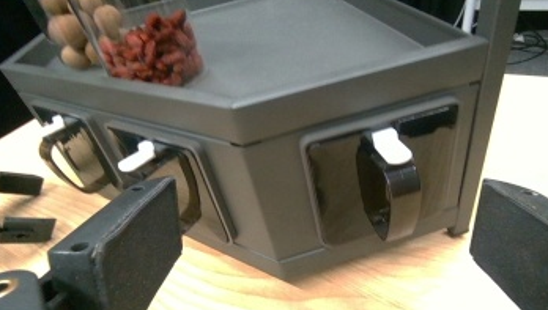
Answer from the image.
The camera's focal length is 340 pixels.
nearer to lens (the point at (490, 16) / the rack at (315, 51)) = point at (490, 16)
the point at (304, 76) z distance from camera (millimetres) = 209
viewer distance to the point at (356, 74) (millimetres) = 153
the point at (140, 87) distance from lens (millimetres) = 190
